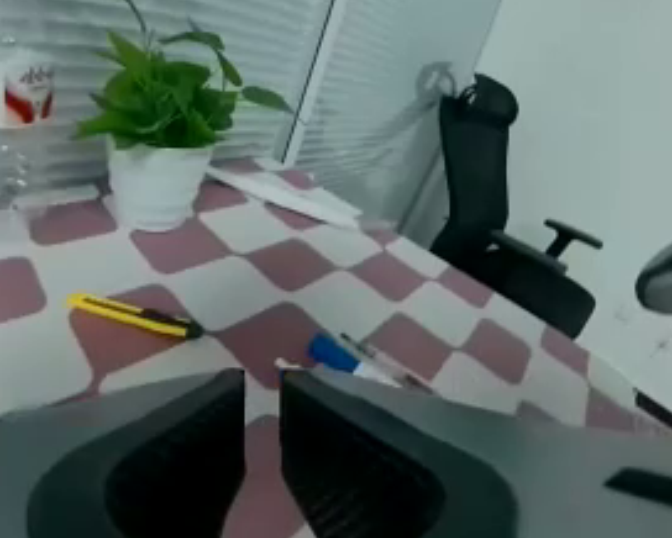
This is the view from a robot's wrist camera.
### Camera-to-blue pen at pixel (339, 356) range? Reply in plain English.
From the viewpoint of this photo, the blue pen at pixel (339, 356) is 284 mm away.

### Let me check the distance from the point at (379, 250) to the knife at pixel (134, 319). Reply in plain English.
The distance separating the point at (379, 250) and the knife at pixel (134, 319) is roughly 300 mm.

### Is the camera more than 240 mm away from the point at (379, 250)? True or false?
true

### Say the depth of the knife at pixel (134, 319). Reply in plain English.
The knife at pixel (134, 319) has a depth from the camera of 243 mm.

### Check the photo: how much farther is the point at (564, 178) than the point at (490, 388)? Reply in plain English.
How much farther the point at (564, 178) is than the point at (490, 388) from the camera: 1143 mm.

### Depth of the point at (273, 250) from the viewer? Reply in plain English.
The point at (273, 250) lies at roughly 386 mm from the camera.

